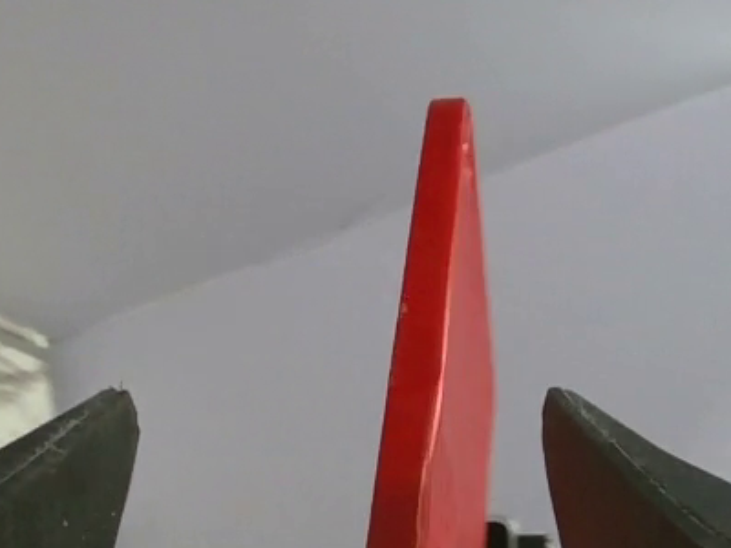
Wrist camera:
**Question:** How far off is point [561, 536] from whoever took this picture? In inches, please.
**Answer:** 5.2 in

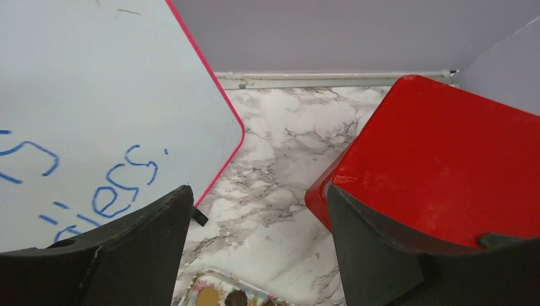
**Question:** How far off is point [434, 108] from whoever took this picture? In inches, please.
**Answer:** 12.0 in

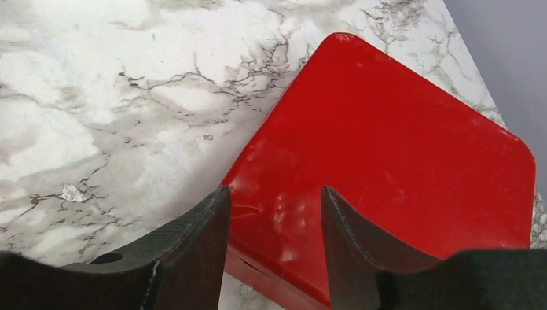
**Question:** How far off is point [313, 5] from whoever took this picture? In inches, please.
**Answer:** 13.5 in

